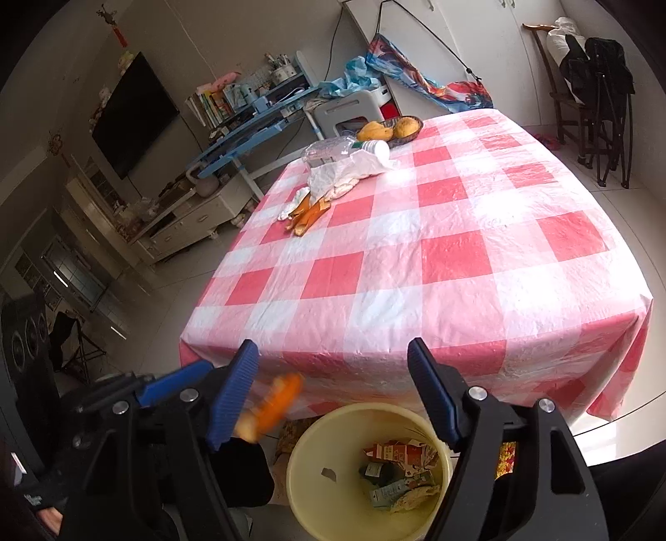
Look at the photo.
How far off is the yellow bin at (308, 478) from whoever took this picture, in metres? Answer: Looks like 0.295 metres.
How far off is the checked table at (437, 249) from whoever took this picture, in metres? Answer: Looks like 0.203 metres.
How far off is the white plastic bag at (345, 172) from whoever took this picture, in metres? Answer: Looks like 0.307 metres.
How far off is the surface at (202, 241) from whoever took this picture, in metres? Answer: Looks like 1.952 metres.
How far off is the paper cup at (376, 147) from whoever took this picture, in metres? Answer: Looks like 0.325 metres.
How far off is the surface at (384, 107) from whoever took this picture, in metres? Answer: Looks like 1.016 metres.
